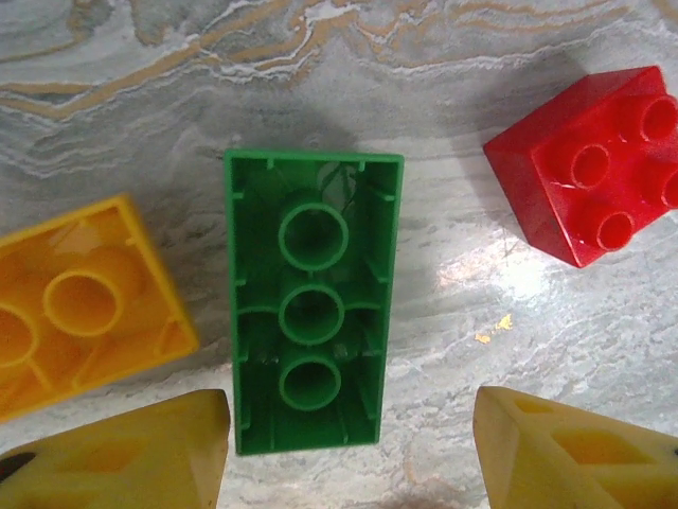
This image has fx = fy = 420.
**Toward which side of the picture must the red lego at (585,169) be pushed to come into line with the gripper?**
left

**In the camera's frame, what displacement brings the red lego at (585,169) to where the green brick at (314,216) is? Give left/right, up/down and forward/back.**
2.2 inches to the left, then 0.4 inches down, then 0.2 inches forward

